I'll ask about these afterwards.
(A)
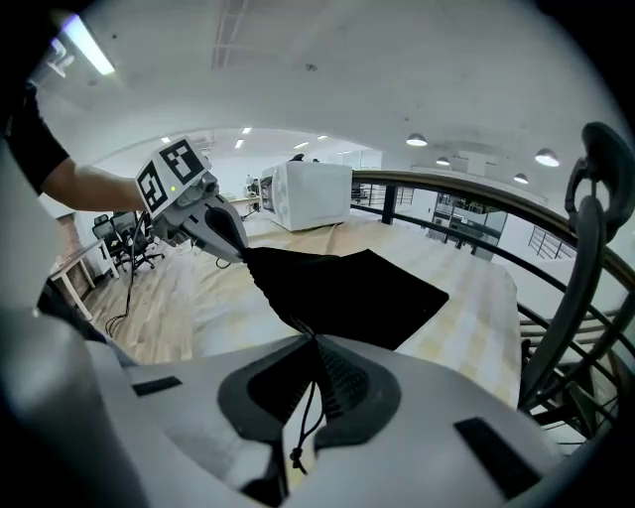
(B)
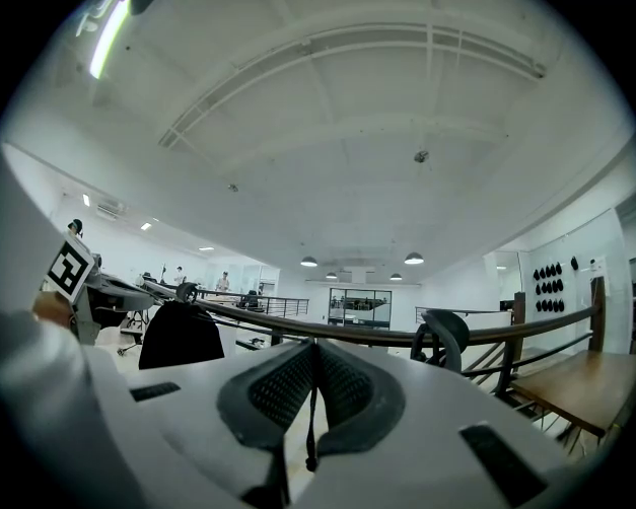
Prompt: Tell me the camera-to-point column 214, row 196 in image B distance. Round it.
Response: 106 inches

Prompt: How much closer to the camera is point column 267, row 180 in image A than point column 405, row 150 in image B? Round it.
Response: 56 inches

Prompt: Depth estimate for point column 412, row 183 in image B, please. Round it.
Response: 102 inches

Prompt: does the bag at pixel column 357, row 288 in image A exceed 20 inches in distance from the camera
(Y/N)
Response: N

